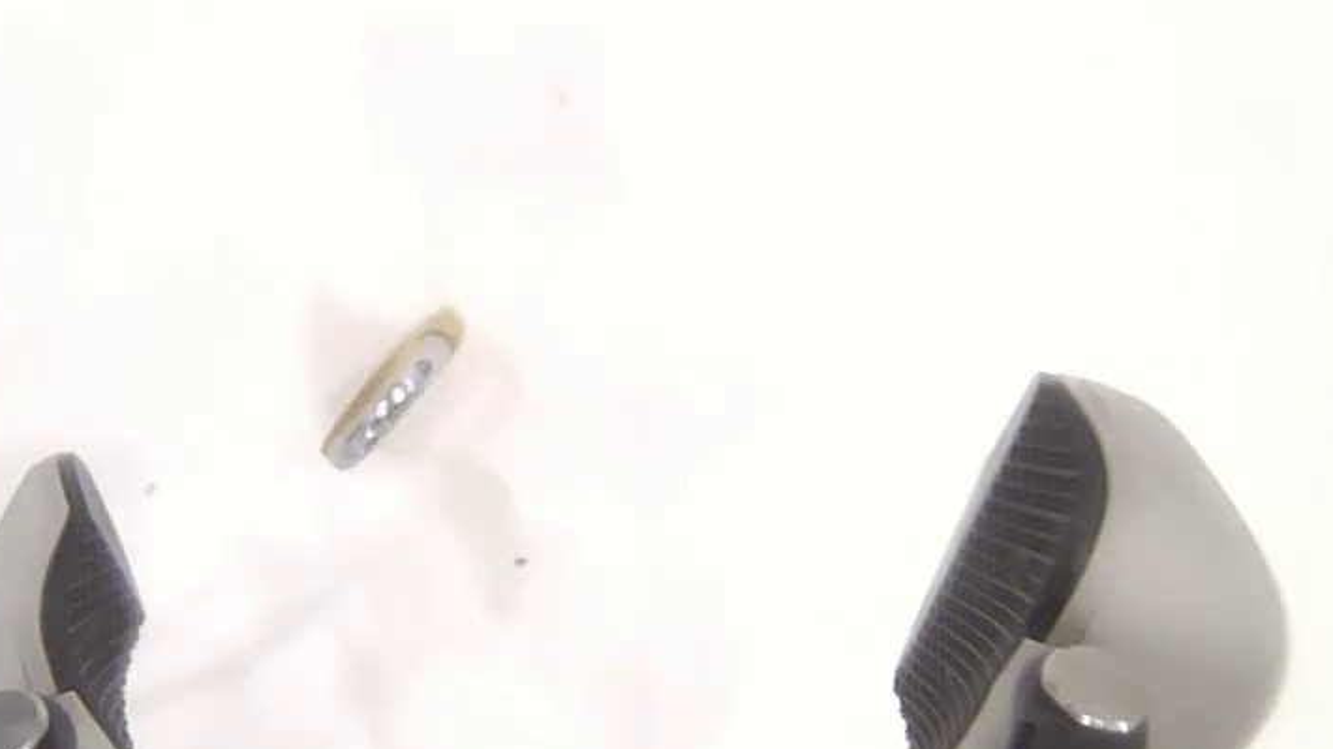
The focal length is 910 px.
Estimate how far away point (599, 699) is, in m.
0.272
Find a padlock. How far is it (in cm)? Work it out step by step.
Location: (391, 389)
Opposite edges: (333, 464), (457, 313)
Span in pixels = sqrt((457 - 333)^2 + (464 - 313)^2) = 195 px
Actual span: about 5.3 cm
Depth = focal length * actual span / span in pixels = 910 * 5.3 / 195 = 24.7 cm
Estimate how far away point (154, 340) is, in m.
0.240
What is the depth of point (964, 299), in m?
0.260
